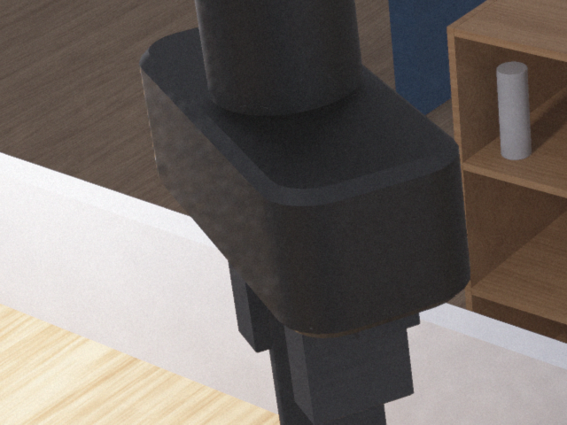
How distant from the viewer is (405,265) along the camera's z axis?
592 millimetres

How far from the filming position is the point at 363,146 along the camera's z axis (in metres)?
0.596

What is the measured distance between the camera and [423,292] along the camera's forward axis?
59.8 cm

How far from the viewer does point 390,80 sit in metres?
3.442

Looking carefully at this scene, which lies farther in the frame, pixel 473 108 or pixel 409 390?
pixel 473 108

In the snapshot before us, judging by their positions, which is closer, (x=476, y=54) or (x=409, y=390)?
(x=409, y=390)

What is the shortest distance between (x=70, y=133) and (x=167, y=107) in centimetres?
275.2

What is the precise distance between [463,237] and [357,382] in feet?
0.229

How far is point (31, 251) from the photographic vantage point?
4.404ft

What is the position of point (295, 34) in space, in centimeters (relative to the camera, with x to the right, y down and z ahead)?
(0.3, -5.1, 60.4)

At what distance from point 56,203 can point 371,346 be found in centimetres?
68.0

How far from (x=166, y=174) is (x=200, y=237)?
548 millimetres

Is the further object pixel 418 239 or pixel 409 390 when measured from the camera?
pixel 409 390

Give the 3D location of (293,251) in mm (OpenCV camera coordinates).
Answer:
(3, 11, 584)

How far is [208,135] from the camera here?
0.622m

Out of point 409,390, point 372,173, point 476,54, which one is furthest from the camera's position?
point 476,54

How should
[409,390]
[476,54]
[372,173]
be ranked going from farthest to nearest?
[476,54]
[409,390]
[372,173]

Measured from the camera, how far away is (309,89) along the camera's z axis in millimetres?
612

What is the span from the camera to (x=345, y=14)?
61.3 centimetres

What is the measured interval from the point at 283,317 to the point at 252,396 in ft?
2.173

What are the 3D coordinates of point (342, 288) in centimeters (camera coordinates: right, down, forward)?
(1.6, 2.1, 58.7)

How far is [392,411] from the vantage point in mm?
1177

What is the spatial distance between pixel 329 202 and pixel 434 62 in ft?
8.982
